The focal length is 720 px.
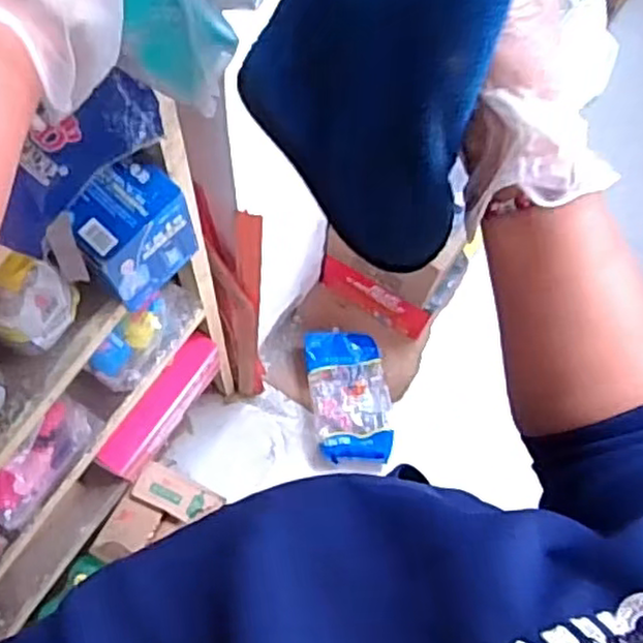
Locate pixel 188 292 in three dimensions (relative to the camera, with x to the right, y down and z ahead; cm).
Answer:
(-21.7, -4.4, 115.0)

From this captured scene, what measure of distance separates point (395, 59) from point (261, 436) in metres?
1.571

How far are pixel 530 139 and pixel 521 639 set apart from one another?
0.215m

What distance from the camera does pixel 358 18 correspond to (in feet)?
1.119

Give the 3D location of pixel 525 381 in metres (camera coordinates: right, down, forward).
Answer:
(0.107, 0.034, 0.392)

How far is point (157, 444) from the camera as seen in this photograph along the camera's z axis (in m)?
1.389

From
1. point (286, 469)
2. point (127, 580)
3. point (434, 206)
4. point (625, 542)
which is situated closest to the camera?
point (625, 542)

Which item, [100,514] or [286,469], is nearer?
[100,514]

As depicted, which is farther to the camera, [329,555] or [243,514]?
[243,514]

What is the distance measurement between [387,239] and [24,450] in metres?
0.826

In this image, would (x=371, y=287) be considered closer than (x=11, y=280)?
No

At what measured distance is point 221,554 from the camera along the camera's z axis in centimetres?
26.2

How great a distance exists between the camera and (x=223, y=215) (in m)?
1.149

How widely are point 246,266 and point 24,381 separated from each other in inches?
18.03

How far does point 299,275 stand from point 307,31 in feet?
4.594

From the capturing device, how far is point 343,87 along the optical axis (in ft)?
1.188

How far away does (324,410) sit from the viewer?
1.819 meters

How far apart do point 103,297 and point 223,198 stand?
0.349 m

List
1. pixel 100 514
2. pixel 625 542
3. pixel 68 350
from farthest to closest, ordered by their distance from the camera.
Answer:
1. pixel 100 514
2. pixel 68 350
3. pixel 625 542

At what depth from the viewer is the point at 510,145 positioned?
1.121 feet

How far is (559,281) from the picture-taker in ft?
1.194

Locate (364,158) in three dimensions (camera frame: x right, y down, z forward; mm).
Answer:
(20, -80, 372)

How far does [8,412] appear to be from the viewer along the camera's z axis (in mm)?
816
